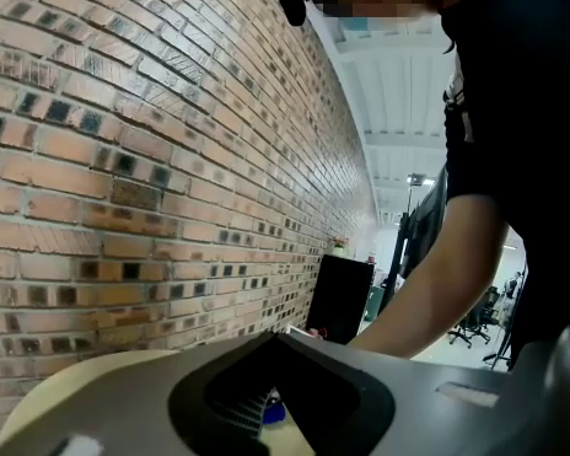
What's the depth of pixel [331, 200] in this frame? Answer: about 1543 mm
Is pixel [321, 134] nearer to the point the photo was taken from than pixel [344, 144]? Reply YES or NO. Answer: YES
How far away does pixel [167, 156] sit from the point where this was shot? Answer: about 408 mm
How far is pixel [273, 311] from me, looking through this camera? Answer: about 986 mm
How far away from the viewer does pixel [229, 204] sit? Answer: about 612 mm
distance camera pixel [270, 261] Answer: about 894 mm
